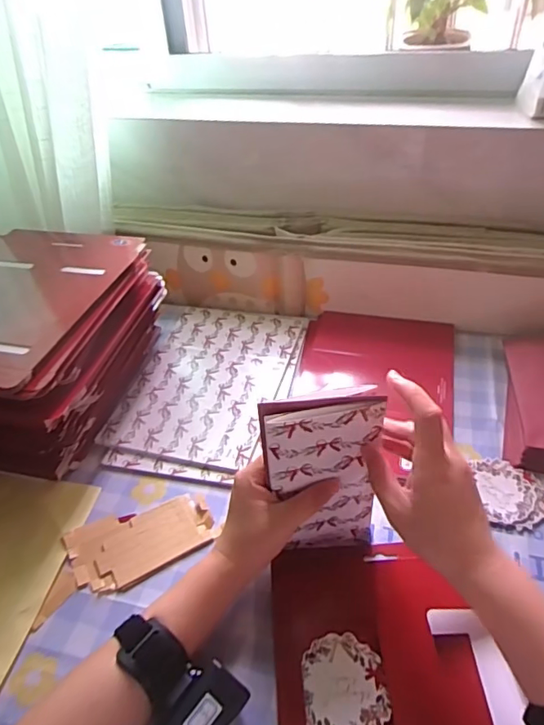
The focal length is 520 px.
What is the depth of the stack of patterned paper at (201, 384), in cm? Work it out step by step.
Opposite edges: (102, 464), (307, 320)
Actual span ≈ 30.5 cm
Span in the image = sqrt((307 - 102)^2 + (464 - 320)^2) = 251 px
Distance from the camera = focal length * actual span / span in the image = 520 * 30.5 / 251 = 63.2 cm
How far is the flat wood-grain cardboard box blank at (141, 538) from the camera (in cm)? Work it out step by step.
Opposite edges: (73, 575), (219, 527)
Actual span ≈ 14.4 cm
Span in the image = sqrt((219 - 73)^2 + (575 - 527)^2) = 154 px
Distance from the camera = focal length * actual span / span in the image = 520 * 14.4 / 154 = 48.6 cm
